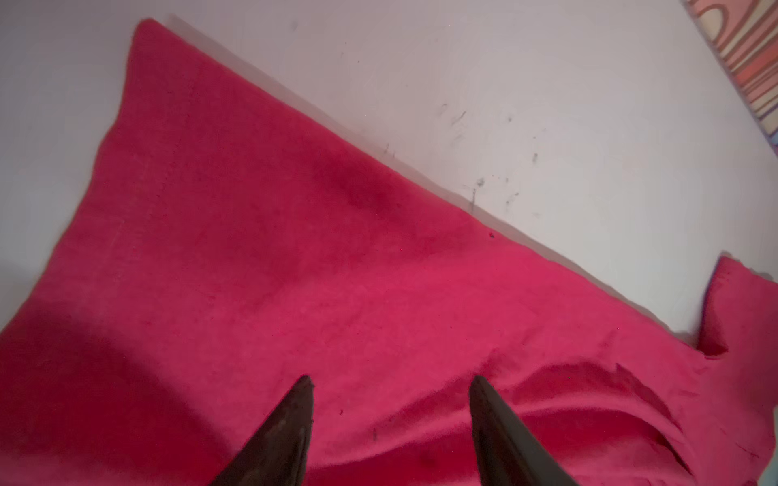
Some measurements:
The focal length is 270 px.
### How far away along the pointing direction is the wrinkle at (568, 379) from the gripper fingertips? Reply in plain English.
Ignoring sideways offset, the wrinkle at (568, 379) is ahead of the fingertips along the tool axis by 2.8in.

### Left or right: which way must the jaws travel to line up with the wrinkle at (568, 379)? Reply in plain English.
Horizontally, the wrinkle at (568, 379) is offset from the gripper to the right.

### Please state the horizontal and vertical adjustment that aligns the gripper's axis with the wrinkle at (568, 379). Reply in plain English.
The in-plane displacement from the gripper axis to the wrinkle at (568, 379) amounts to 5.2in to the right and 3.4in down.

